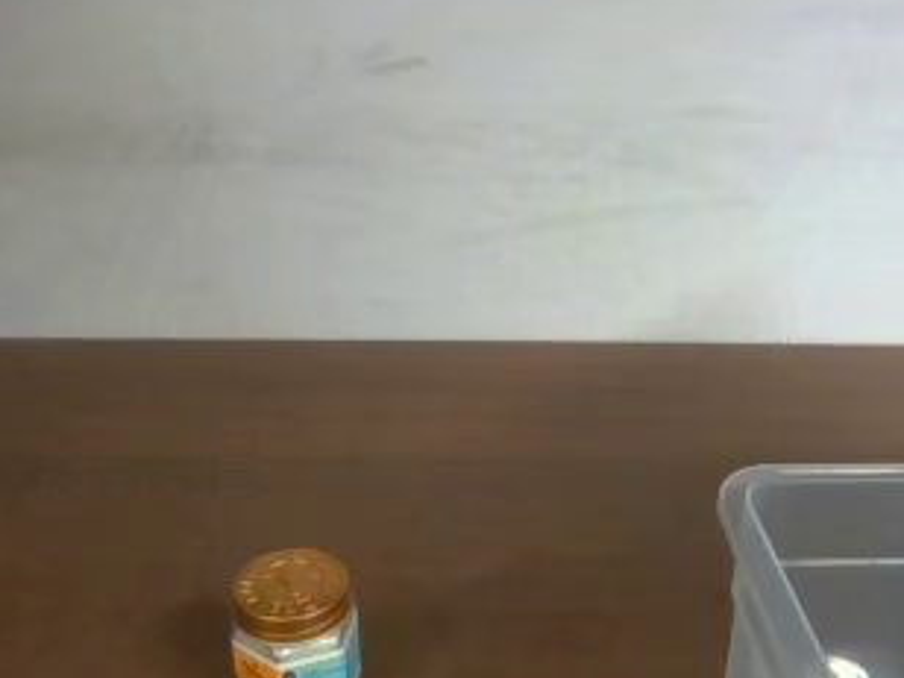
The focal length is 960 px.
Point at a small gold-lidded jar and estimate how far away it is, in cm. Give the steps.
Location: (297, 614)
Edge pixels: (233, 638), (359, 638)
Apparent span = 359 - 233 = 126 px
True span: about 4.3 cm
Distance = focal length * true span / apparent span = 960 * 4.3 / 126 = 32.8 cm
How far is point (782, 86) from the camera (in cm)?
56.2
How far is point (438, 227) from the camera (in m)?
0.604
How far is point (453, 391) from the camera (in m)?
0.572
